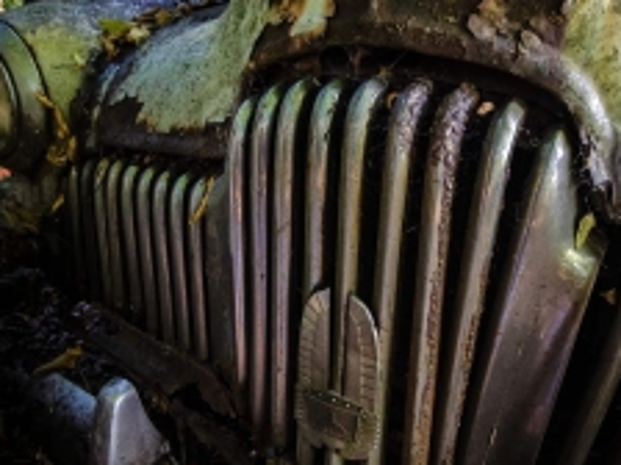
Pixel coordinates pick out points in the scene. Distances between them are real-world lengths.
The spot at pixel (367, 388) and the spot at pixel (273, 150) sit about 0.20 m from each other.
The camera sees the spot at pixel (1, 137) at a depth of 1.01 m.
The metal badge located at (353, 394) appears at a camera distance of 0.60 m.
